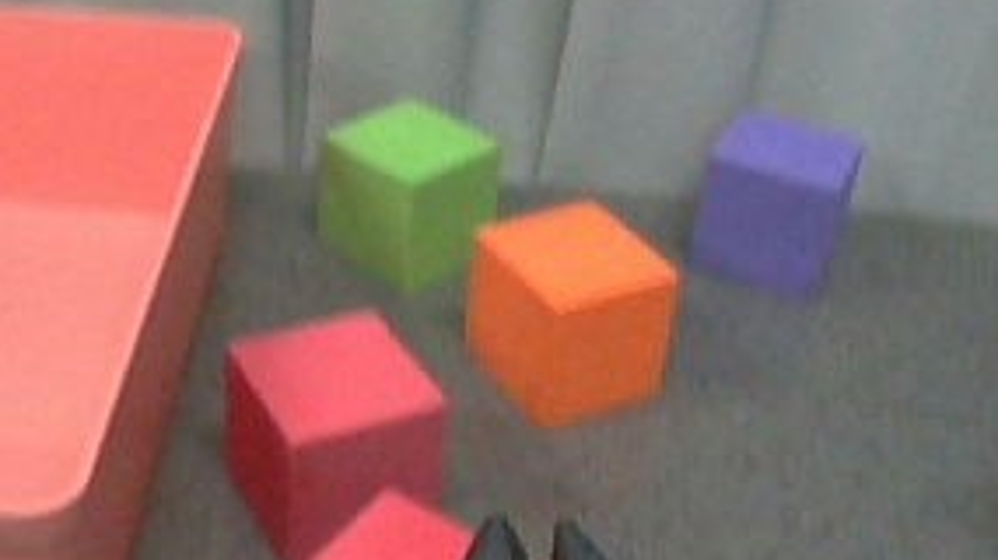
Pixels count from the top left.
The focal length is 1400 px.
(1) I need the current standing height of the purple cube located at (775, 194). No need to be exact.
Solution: ~0.06 m
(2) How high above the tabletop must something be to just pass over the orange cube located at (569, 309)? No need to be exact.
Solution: ~0.06 m
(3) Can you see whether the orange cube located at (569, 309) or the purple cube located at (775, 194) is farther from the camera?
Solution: the purple cube
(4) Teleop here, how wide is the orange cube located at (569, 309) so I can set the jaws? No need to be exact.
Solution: ~0.09 m
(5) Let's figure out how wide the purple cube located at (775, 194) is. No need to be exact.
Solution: ~0.06 m
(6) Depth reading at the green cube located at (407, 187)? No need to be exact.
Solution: ~0.61 m
